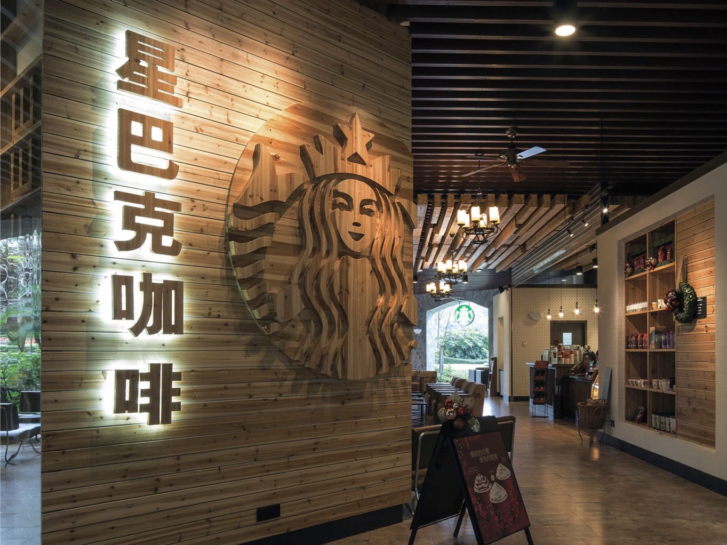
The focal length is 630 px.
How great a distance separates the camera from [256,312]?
438cm

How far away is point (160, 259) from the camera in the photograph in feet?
12.8

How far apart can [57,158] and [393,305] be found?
9.48 ft

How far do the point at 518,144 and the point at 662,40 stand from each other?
3065 mm

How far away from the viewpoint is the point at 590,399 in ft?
33.2

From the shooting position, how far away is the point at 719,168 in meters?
6.52

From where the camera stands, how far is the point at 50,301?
11.2 ft

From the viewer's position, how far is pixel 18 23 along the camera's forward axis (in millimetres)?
3418

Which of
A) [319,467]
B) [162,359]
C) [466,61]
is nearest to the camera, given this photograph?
[162,359]

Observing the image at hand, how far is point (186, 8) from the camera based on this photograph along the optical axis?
4164mm

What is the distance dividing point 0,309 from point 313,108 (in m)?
2.65

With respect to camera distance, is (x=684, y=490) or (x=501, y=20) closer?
(x=501, y=20)

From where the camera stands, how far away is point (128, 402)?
3.65m

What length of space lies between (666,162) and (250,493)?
803cm

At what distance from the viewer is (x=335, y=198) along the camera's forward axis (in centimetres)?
497

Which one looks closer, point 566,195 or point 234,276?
point 234,276

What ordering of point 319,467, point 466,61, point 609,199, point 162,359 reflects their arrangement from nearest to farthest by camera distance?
point 162,359
point 319,467
point 466,61
point 609,199

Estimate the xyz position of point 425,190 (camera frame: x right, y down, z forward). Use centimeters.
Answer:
(105, -139, 1068)

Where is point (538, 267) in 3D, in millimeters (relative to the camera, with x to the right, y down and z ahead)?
(4237, -123, 15359)

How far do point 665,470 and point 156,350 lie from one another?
6.65 m

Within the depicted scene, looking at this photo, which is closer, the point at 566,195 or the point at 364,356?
the point at 364,356

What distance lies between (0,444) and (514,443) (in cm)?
842

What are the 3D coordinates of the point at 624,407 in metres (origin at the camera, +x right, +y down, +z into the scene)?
(3.86, 2.00, 9.38)
